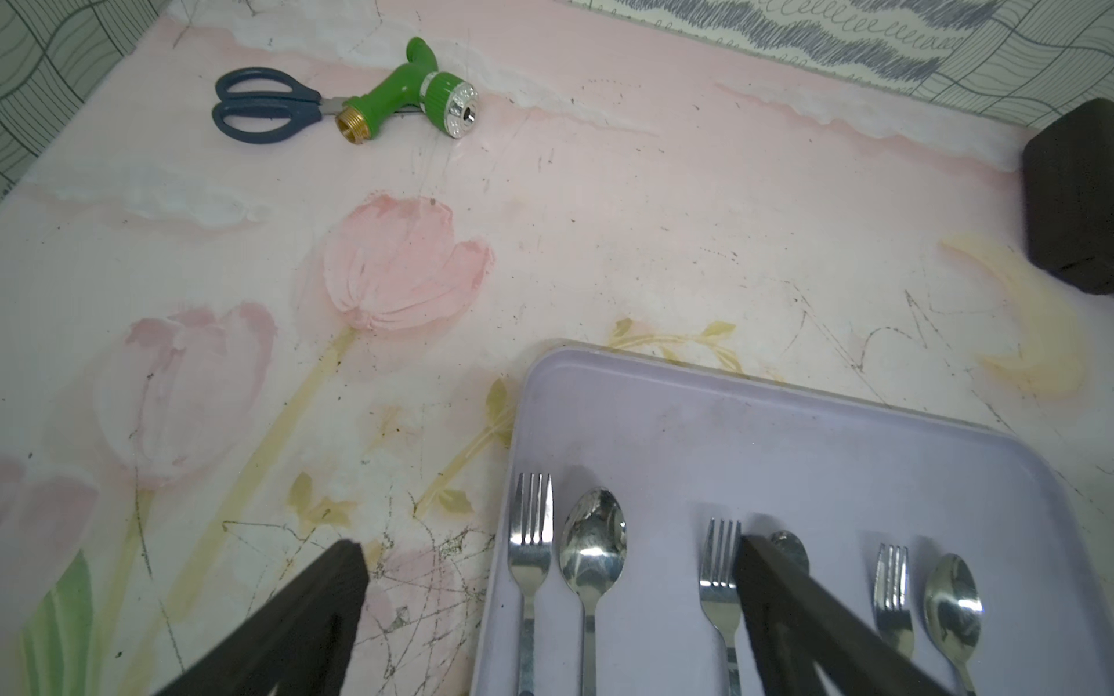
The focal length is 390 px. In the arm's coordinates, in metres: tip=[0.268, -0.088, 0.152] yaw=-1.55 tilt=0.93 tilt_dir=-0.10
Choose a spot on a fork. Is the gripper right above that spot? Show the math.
Fork: at (531, 503)
Where the gripper would land: (513, 551)
Offset right in the image ≈ 0.009 m
Offset up in the image ≈ 0.023 m
Image right, in the arm's axes = (cos(yaw), sin(yaw)) = (cos(-1.55), sin(-1.55)) = (0.021, -1.000)
Image up, in the arm's axes = (-sin(yaw), cos(yaw)) = (1.000, 0.021)
Move = offset right * image right + offset up * image up = 0.009 * (0.021, -1.000) + 0.023 * (1.000, 0.021) = (0.023, -0.009) m
Target = tip + move = (0.268, -0.088) + (0.023, -0.009) = (0.291, -0.097) m
Length of the move = sqrt(0.023^2 + (-0.009)^2) = 0.025 m
Lined up (within 0.02 m)? 0.025 >= 0.02, so no
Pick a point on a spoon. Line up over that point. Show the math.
Spoon: at (953, 605)
Where the gripper would land: (513, 551)
Offset right in the image ≈ 0.262 m
Offset up in the image ≈ -0.027 m
Image right, in the arm's axes = (cos(yaw), sin(yaw)) = (cos(-1.55), sin(-1.55)) = (0.021, -1.000)
Image up, in the arm's axes = (-sin(yaw), cos(yaw)) = (1.000, 0.021)
Move = offset right * image right + offset up * image up = 0.262 * (0.021, -1.000) + (-0.027) * (1.000, 0.021) = (-0.021, -0.263) m
Target = tip + move = (0.268, -0.088) + (-0.021, -0.263) = (0.247, -0.351) m
Length of the move = sqrt((-0.021)^2 + (-0.263)^2) = 0.264 m
Lined up already (within 0.02 m)? 0.264 >= 0.02, so no
